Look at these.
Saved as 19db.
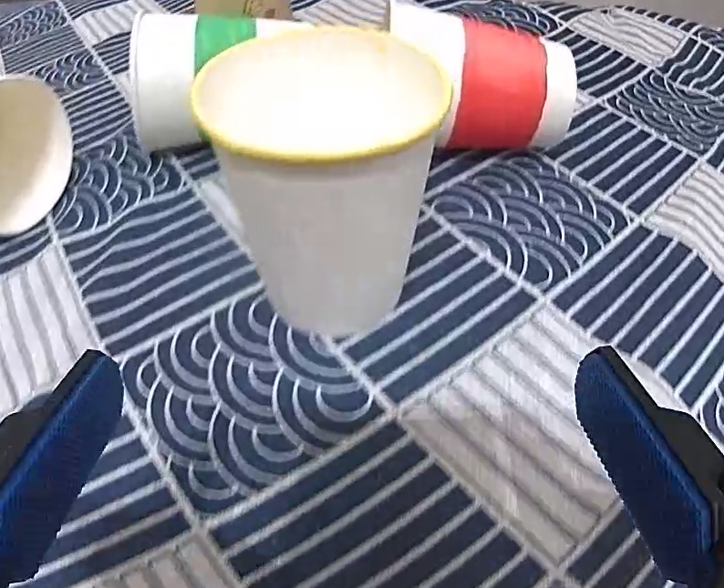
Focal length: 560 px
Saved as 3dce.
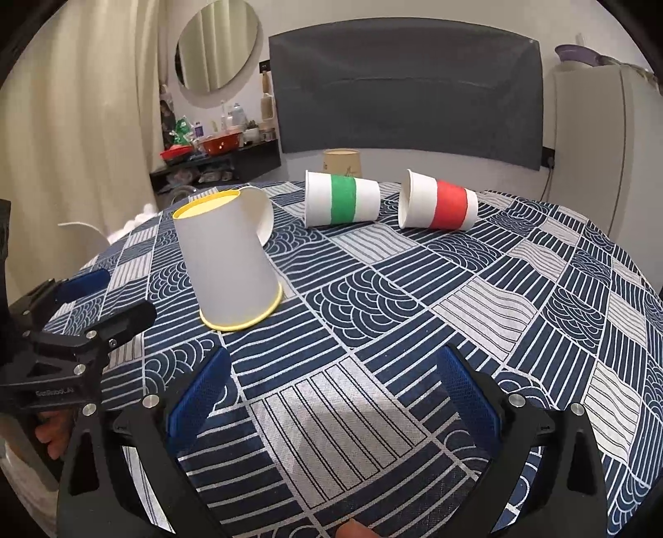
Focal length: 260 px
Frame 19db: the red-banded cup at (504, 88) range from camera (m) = 0.228
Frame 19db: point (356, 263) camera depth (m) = 0.171
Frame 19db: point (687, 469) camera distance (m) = 0.074
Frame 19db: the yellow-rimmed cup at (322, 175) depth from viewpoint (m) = 0.136
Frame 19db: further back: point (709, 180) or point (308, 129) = point (709, 180)
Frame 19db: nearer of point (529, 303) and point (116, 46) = point (529, 303)
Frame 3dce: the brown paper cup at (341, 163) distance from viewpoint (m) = 0.322
